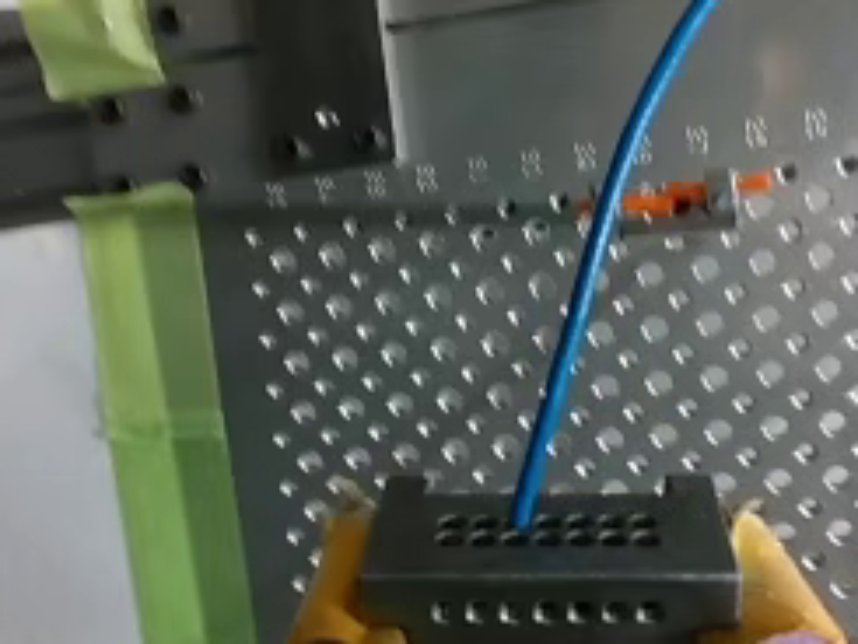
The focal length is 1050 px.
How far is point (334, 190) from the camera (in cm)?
39.7
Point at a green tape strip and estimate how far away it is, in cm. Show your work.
Position in the image: (85, 19)
Edge pixels: (28, 32), (145, 12)
Apparent size = sqrt((145 - 28)^2 + (32 - 12)^2) = 119 px
True size: about 4.8 cm
Depth = focal length * true size / apparent size = 1050 * 4.8 / 119 = 42.4 cm
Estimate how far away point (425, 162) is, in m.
0.390
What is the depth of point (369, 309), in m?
0.402
